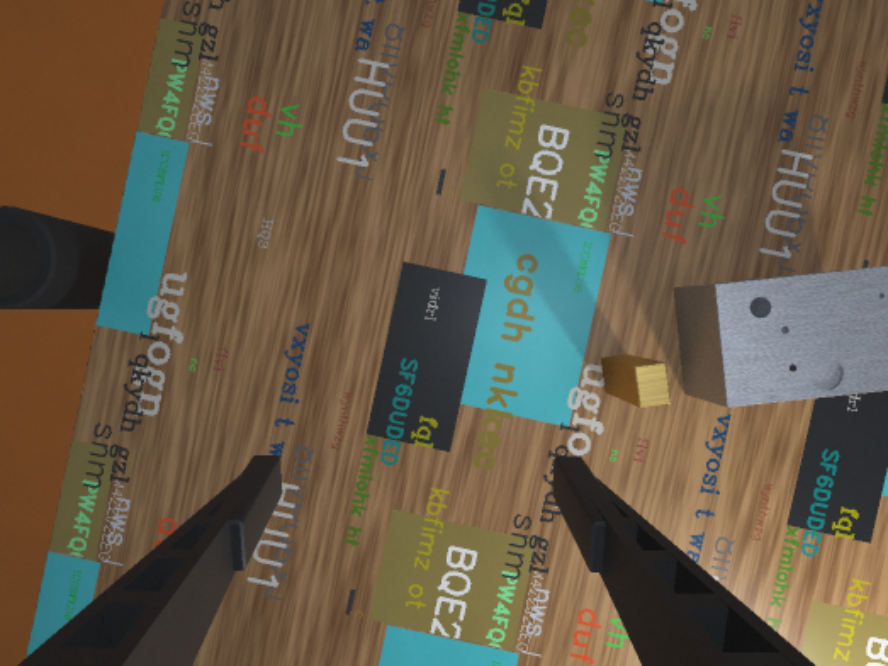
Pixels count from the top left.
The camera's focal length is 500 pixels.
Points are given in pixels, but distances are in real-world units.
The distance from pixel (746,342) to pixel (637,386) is 9.4 cm.
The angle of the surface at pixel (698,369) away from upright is 0 degrees.
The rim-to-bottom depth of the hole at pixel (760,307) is 1.6 cm.
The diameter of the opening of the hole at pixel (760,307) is 1.7 cm.
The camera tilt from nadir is 4 degrees.
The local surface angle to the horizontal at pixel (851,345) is 0 degrees.
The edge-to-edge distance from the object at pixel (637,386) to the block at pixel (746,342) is 4.7 cm.
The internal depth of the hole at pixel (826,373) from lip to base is 0.3 cm.
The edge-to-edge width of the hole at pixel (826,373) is 2.6 cm.
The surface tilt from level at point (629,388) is 89 degrees.
